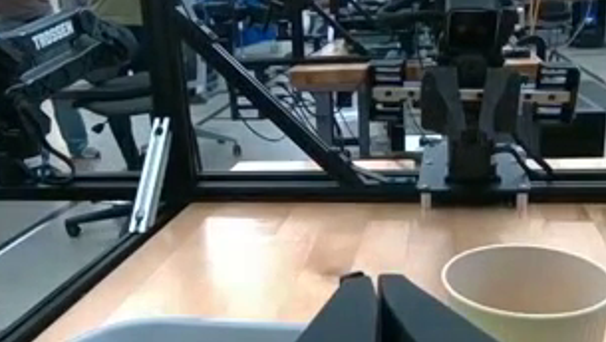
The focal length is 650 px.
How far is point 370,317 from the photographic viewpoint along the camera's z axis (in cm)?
8.5

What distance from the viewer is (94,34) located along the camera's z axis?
1055 mm

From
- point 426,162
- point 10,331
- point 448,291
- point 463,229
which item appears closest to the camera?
point 448,291

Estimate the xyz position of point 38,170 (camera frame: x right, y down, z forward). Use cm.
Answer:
(-36.2, -0.1, 89.5)

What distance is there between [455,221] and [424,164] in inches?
4.97

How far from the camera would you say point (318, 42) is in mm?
2625

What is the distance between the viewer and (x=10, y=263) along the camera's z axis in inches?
115.82

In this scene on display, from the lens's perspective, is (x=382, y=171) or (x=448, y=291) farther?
(x=382, y=171)

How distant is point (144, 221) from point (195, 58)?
0.258m

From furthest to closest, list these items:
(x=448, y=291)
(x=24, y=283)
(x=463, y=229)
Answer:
(x=24, y=283) > (x=463, y=229) > (x=448, y=291)

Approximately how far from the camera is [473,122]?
1.948ft

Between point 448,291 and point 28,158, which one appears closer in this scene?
point 448,291

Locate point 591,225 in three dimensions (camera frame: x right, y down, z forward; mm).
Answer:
(298, 56, 655)

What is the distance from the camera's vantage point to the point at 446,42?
0.598 meters

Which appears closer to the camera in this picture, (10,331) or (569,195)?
(10,331)

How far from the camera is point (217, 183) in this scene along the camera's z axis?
2.780 feet

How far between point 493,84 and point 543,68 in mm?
64

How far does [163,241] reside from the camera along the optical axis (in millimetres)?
707

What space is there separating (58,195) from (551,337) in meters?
0.737

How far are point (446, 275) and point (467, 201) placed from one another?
0.441 m

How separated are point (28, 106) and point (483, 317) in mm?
758

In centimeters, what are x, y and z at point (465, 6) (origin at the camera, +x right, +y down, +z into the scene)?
(14.6, -14.6, 57.9)

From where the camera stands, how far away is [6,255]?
302.9 cm
